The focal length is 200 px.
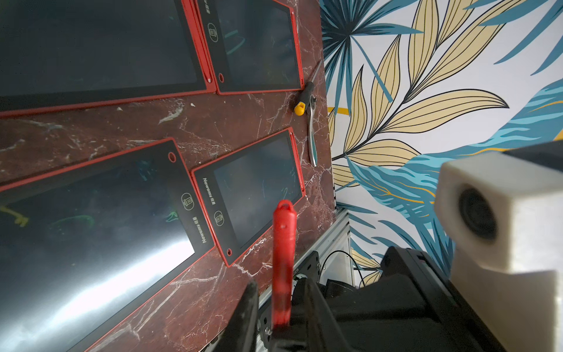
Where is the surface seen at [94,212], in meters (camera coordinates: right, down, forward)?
(-0.166, 0.031, 0.176)

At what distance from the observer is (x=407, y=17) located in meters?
0.432

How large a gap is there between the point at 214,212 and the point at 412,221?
0.520 metres

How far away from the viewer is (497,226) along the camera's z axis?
0.204ft

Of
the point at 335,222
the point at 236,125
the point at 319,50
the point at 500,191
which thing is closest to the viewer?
the point at 500,191

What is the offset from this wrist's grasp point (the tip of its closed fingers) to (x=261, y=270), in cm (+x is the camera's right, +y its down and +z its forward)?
(-3.4, 10.5, 24.9)

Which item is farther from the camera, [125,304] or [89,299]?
[125,304]

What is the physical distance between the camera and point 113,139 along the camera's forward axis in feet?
0.618

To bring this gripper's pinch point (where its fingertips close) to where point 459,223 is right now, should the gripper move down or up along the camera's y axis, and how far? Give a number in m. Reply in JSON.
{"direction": "up", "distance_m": 0.032}

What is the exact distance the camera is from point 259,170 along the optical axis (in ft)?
1.093

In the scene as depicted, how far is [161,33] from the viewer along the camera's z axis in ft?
0.703

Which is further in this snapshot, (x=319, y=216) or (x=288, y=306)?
(x=319, y=216)

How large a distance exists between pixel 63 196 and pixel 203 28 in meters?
0.227

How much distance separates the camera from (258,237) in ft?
1.095

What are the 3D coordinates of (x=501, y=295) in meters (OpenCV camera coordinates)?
(0.093, 0.048, 0.083)

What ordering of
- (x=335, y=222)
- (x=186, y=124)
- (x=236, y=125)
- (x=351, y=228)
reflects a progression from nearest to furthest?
(x=186, y=124), (x=236, y=125), (x=335, y=222), (x=351, y=228)

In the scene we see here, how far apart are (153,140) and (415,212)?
0.594 m

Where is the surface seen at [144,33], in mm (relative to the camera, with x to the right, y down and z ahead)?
(-140, -137, 202)

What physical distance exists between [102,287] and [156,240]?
5.4cm

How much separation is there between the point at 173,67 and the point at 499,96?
1.841 feet

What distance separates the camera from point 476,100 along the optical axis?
395 mm

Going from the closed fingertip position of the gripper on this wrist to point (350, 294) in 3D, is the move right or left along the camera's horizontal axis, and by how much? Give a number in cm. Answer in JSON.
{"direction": "right", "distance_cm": 3.8}

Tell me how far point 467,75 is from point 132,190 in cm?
59.5

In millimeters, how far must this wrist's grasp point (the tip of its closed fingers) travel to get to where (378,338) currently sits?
47

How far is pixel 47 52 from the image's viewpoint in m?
0.153

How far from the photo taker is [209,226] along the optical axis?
0.265m

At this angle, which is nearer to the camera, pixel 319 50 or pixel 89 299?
pixel 89 299
